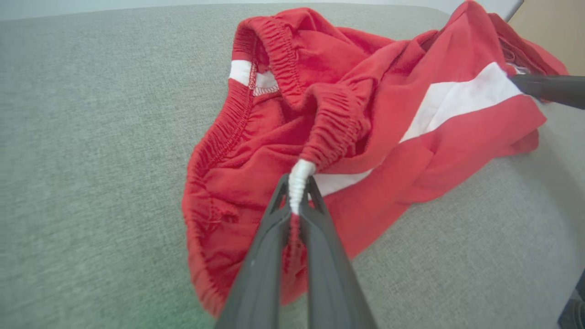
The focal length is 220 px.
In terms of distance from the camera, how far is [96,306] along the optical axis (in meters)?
0.090

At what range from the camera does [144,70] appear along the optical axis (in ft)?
0.551

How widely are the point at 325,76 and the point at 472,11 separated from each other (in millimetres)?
178

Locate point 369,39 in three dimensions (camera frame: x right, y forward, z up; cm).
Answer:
(6.8, 19.5, 12.0)

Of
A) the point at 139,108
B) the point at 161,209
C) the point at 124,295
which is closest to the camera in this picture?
the point at 124,295

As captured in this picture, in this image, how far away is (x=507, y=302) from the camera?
0.458ft

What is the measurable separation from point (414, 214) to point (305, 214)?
0.111 metres

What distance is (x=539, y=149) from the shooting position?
23.6cm

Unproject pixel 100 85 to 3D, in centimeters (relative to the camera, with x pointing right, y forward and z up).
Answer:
(-13.7, 15.1, 6.3)

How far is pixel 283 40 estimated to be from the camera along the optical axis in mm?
152

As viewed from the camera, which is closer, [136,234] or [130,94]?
[136,234]

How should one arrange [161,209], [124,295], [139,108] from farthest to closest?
[139,108] → [161,209] → [124,295]

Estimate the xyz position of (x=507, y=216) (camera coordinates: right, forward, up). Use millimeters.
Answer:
(177, 176, -35)

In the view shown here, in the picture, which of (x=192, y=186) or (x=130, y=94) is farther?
(x=130, y=94)

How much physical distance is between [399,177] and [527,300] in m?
0.127

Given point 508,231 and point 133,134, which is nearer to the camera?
point 133,134

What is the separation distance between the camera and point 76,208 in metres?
0.106

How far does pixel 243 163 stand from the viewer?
13.3 centimetres

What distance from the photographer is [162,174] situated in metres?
0.125

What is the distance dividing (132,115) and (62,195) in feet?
0.202

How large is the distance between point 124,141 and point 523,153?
357 millimetres

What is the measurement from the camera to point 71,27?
0.624 feet

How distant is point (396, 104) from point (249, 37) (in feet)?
0.368
